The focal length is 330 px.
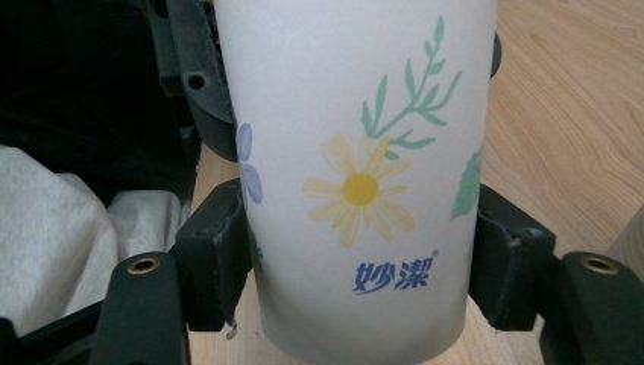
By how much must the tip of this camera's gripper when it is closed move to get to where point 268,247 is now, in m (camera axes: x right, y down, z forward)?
(-0.020, 0.008, -0.040)

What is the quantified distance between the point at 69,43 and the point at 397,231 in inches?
13.10

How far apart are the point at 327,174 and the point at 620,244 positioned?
15.8 centimetres

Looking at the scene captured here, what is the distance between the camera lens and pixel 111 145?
32.4 centimetres

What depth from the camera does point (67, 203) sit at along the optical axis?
0.23m

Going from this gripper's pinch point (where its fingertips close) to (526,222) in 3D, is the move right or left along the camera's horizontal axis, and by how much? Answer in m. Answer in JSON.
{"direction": "right", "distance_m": 0.036}

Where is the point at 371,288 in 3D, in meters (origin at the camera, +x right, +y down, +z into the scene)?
(0.010, 0.021, 0.066)

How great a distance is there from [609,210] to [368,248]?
0.21 metres

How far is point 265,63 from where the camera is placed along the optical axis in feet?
0.19

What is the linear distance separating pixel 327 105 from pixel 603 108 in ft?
0.91

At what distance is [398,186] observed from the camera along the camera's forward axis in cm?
6.1

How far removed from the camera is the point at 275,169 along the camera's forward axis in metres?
0.06

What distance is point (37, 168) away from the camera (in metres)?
0.24

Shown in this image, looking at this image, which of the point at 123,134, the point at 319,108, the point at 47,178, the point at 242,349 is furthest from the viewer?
the point at 123,134

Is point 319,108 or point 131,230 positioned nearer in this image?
point 319,108

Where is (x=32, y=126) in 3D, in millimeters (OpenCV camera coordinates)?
(-239, -46, 271)

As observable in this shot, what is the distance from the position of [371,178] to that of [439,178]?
13 mm

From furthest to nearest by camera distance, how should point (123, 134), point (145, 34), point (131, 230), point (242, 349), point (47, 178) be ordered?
1. point (123, 134)
2. point (145, 34)
3. point (131, 230)
4. point (47, 178)
5. point (242, 349)

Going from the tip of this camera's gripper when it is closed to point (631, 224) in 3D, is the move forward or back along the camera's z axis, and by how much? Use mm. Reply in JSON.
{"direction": "forward", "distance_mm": 25}

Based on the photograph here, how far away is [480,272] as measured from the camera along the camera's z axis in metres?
0.08

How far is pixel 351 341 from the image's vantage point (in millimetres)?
70

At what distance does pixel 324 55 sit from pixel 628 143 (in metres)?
0.26

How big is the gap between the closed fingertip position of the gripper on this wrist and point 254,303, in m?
0.14

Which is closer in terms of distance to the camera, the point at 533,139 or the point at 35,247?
the point at 35,247

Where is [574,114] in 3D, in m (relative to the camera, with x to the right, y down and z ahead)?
(0.188, -0.050, 0.243)

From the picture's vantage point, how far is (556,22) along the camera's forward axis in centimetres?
31.9

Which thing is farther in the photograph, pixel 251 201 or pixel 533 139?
pixel 533 139
